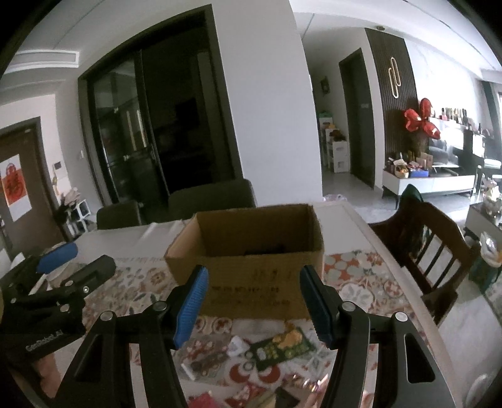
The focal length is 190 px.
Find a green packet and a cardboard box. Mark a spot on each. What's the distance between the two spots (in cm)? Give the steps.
Green packet: pixel (274, 350), depth ~ 23.7 cm
Cardboard box: pixel (267, 285), depth ~ 25.2 cm
Gap across the image ~ 10.6 cm
Depth gap = 25.2 - 23.7 = 1.5 cm
Distance = sqrt(gap across the image**2 + depth gap**2) = sqrt(10.6**2 + 1.5**2) = 10.7 cm
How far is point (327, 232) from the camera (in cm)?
50.8
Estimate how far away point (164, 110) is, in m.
1.347
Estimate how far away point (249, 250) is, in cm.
40.3
